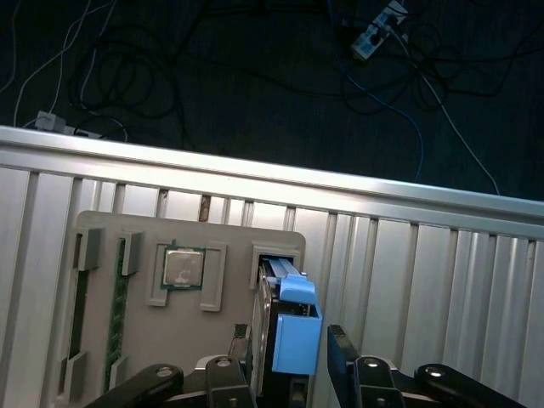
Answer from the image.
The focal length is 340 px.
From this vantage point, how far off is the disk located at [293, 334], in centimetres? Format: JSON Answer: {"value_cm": 15.3}
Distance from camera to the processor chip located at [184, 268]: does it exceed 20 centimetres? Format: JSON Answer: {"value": true}
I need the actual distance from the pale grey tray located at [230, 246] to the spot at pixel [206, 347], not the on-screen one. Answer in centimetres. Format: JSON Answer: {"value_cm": 9.2}
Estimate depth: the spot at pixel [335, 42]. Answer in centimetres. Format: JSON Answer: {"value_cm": 115.6}
